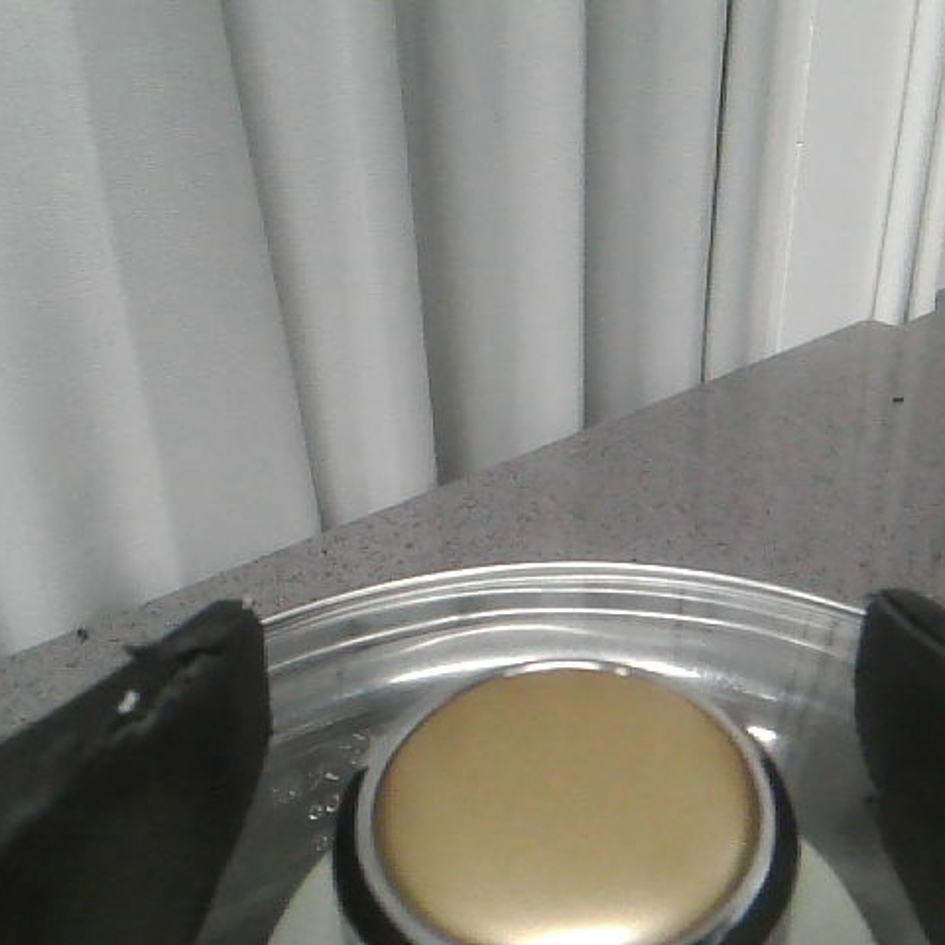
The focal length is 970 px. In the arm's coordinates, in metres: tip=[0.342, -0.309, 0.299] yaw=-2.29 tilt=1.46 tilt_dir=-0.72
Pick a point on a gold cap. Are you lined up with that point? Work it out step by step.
Gold cap: pixel (564, 806)
Where the gripper would land, going straight down: (555, 709)
Error right in the picture ~ 0.001 m
Error up in the picture ~ -0.023 m
Picture right, in the arm's axes = (cos(yaw), sin(yaw)) = (cos(-2.29), sin(-2.29)) = (-0.659, -0.752)
Picture up, in the arm's axes = (-sin(yaw), cos(yaw)) = (0.752, -0.659)
Move = error right * picture right + error up * picture up = 0.001 * (-0.659, -0.752) + (-0.023) * (0.752, -0.659) = (-0.018, 0.014) m
Goal = tip + move = (0.342, -0.309) + (-0.018, 0.014) = (0.324, -0.295) m
Distance to move = sqrt((-0.018)**2 + 0.014**2) = 0.023 m
Lined up (within 0.02 m)? 0.023 >= 0.02, so no
